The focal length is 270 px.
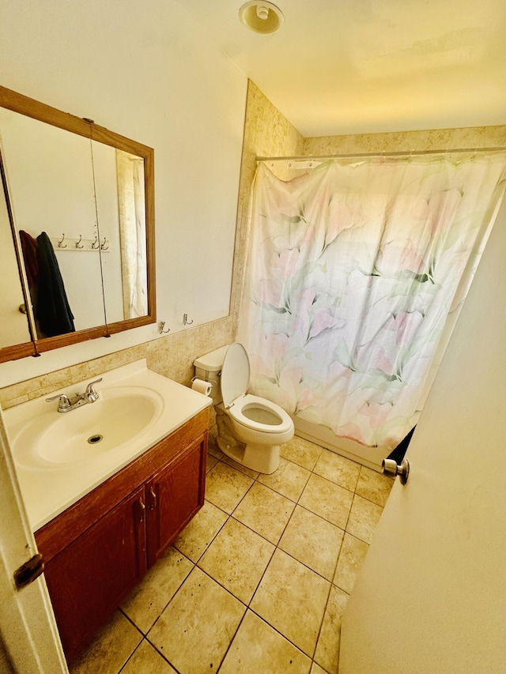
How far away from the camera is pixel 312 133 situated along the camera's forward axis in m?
2.29

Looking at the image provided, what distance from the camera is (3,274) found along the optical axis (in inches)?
32.4

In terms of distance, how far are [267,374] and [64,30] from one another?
1.99 m

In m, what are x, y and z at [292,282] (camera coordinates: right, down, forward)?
(0.29, -0.39, 1.92)

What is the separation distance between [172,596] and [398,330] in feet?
5.88

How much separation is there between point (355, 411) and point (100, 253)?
1819 millimetres

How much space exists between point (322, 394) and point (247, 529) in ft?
3.27

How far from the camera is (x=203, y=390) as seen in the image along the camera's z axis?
152cm

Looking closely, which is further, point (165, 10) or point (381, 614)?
point (165, 10)

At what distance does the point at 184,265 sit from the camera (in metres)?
1.49

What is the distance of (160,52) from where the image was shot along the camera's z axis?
110cm

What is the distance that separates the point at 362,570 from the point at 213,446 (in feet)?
4.23

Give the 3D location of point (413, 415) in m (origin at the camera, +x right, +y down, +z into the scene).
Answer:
(1.06, 0.52, 1.75)

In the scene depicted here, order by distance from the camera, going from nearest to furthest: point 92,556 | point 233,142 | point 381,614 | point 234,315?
point 381,614, point 92,556, point 233,142, point 234,315

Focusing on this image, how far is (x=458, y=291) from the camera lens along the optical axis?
149 cm

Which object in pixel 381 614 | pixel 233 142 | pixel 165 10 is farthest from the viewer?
pixel 233 142

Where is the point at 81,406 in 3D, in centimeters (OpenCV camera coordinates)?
(-69, 28, 107)

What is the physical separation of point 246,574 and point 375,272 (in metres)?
1.77

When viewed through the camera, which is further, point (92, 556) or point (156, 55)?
point (156, 55)

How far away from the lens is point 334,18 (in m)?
1.10

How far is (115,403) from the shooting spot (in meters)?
1.16

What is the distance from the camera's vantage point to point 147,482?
0.98 metres

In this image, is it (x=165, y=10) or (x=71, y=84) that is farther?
(x=165, y=10)
